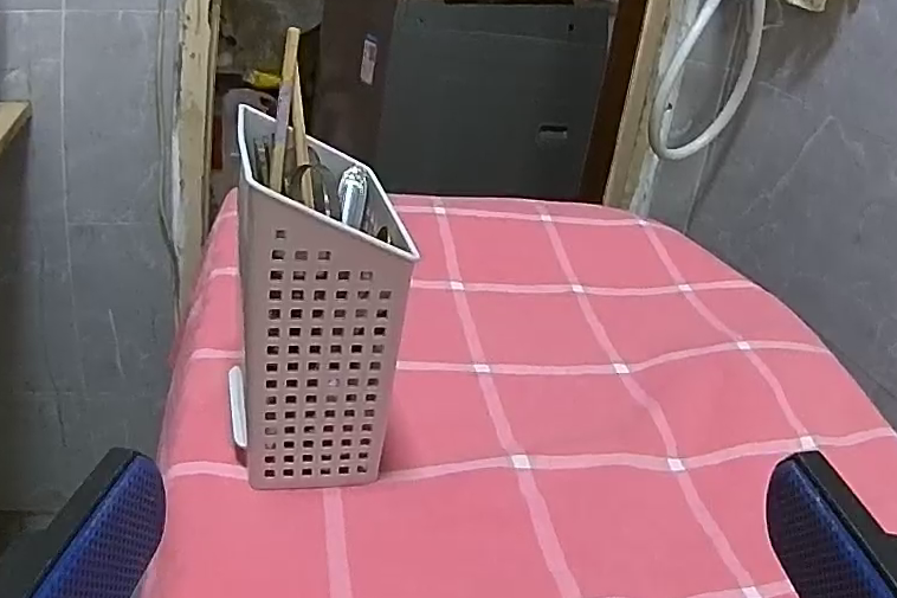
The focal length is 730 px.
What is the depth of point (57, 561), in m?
0.073
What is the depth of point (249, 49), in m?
2.082
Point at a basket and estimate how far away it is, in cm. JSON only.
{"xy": [323, 291], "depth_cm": 31.2}
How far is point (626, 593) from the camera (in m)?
0.316
